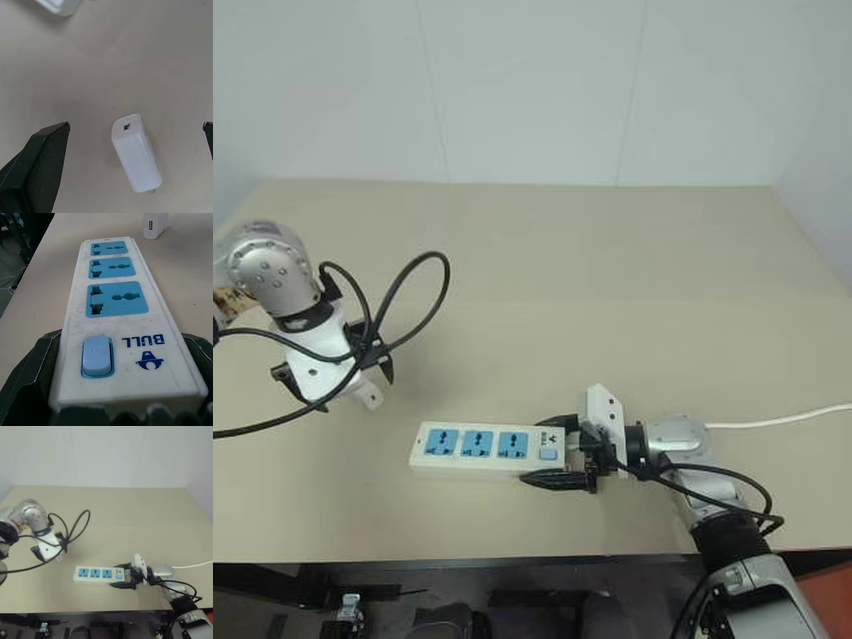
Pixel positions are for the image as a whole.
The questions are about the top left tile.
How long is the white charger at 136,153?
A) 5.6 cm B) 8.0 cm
A
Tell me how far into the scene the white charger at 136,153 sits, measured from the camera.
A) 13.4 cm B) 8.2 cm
A
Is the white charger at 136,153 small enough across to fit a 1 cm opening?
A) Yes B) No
B
